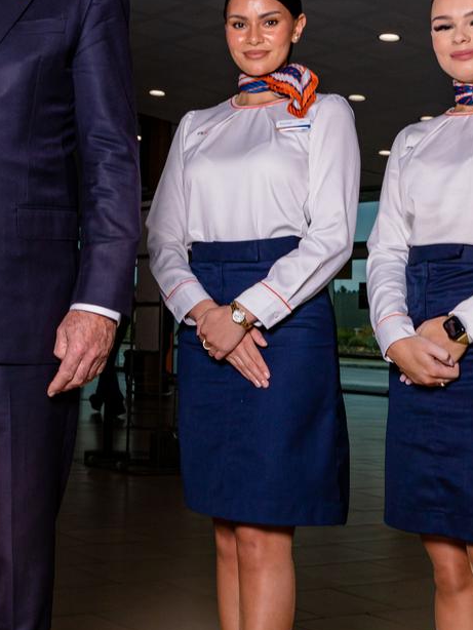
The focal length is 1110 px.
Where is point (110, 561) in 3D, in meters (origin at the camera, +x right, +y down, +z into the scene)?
(-0.50, 0.98, 4.49)

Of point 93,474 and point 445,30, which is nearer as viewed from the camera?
point 445,30

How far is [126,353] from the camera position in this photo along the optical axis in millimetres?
8212

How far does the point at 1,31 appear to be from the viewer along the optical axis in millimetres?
1777

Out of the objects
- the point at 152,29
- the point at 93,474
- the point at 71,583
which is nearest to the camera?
the point at 71,583

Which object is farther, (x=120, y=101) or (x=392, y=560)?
(x=392, y=560)

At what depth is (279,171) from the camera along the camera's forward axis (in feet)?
7.56

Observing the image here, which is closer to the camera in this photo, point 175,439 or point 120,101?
point 120,101

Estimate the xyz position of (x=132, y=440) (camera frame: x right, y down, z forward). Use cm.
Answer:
(-85, 103, 919)

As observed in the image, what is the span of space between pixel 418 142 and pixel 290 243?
0.34m

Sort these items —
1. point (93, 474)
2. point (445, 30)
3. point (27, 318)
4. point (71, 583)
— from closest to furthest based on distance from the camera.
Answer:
1. point (27, 318)
2. point (445, 30)
3. point (71, 583)
4. point (93, 474)

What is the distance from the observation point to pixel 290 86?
233cm

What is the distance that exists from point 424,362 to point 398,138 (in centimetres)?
49

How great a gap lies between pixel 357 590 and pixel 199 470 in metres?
1.98

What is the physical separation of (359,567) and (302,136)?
2.67 m

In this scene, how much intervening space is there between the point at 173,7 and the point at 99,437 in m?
3.64

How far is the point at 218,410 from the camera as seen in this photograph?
7.73ft

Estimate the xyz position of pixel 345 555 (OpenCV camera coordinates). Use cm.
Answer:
(46, 102, 483)

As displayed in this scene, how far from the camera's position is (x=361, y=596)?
4058 mm

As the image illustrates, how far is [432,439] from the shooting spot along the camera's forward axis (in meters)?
2.09

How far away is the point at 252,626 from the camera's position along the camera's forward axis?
7.57ft

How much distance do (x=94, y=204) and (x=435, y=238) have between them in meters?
0.67

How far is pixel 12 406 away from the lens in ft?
5.94
